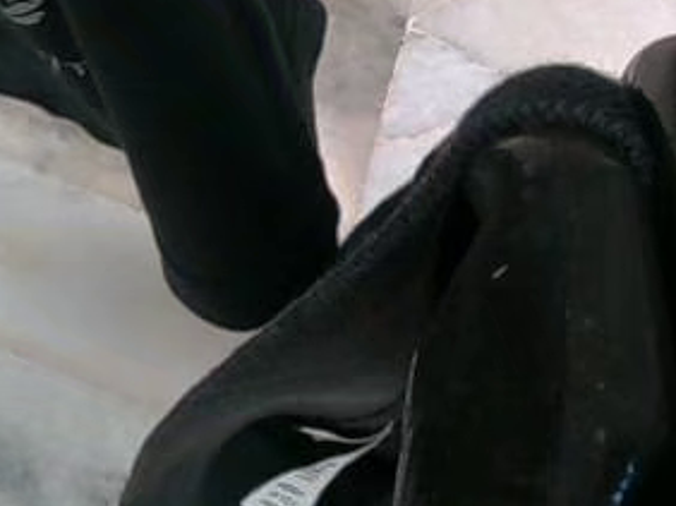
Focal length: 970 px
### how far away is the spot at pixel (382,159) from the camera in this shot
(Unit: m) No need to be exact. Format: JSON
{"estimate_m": 0.76}

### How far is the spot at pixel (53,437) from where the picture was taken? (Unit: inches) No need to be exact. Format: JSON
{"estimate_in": 28}

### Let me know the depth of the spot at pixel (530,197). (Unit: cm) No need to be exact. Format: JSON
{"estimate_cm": 7}

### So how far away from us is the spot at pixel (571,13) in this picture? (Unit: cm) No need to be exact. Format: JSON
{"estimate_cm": 79}

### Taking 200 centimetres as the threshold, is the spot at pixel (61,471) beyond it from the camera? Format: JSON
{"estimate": false}

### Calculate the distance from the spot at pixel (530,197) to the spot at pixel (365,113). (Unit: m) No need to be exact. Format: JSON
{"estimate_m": 0.72}

